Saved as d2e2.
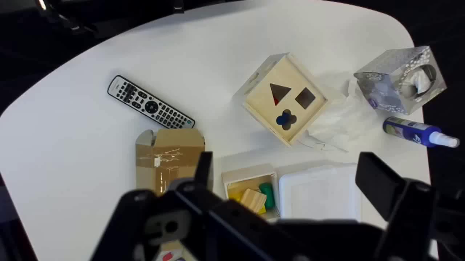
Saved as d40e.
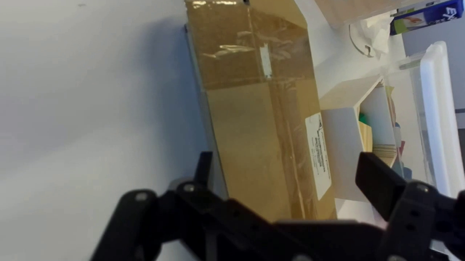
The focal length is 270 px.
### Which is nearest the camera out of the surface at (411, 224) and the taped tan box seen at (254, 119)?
surface at (411, 224)

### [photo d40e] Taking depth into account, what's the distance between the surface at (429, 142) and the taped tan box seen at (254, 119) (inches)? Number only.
12.9

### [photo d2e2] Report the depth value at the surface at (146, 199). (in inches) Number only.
4.2

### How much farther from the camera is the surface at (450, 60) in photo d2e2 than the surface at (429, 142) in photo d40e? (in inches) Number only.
51.2

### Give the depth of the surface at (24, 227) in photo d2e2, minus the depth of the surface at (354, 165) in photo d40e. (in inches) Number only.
13.2

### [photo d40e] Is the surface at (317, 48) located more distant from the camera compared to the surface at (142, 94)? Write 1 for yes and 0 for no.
1

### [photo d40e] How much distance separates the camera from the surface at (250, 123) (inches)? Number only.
7.3

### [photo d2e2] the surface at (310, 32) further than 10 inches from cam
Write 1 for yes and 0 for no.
1

